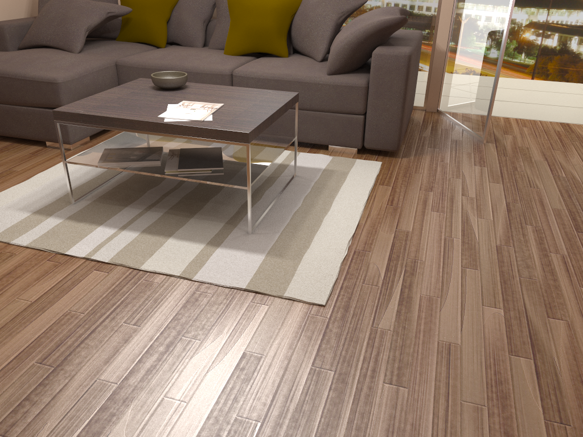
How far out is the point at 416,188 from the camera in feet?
10.6

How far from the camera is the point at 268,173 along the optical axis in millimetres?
3385

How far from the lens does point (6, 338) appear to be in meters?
1.91

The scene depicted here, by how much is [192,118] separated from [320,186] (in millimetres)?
997

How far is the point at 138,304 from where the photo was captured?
2.11m

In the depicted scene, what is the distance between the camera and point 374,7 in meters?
4.66

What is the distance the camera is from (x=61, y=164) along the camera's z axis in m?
3.46

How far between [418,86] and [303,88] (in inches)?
66.7

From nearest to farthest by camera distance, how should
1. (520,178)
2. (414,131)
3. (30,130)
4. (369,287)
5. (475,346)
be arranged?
(475,346) → (369,287) → (520,178) → (30,130) → (414,131)

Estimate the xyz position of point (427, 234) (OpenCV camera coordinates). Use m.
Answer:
(0.73, 0.08, 2.70)

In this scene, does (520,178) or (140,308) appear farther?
(520,178)

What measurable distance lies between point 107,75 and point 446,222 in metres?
2.80

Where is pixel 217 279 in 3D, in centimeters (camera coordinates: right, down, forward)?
(-33, 27, 227)

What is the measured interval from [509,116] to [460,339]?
347 centimetres

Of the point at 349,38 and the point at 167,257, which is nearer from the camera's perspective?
the point at 167,257

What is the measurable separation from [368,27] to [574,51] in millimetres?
5707

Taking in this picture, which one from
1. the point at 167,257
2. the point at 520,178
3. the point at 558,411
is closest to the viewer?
the point at 558,411

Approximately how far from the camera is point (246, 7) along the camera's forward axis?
4.10 meters

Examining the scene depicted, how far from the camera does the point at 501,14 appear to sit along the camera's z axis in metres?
3.73

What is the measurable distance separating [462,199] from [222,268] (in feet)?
5.25

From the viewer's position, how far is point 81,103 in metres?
2.78

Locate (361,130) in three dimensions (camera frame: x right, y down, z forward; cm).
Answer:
(51, -64, 366)

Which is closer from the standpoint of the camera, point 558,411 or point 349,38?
point 558,411
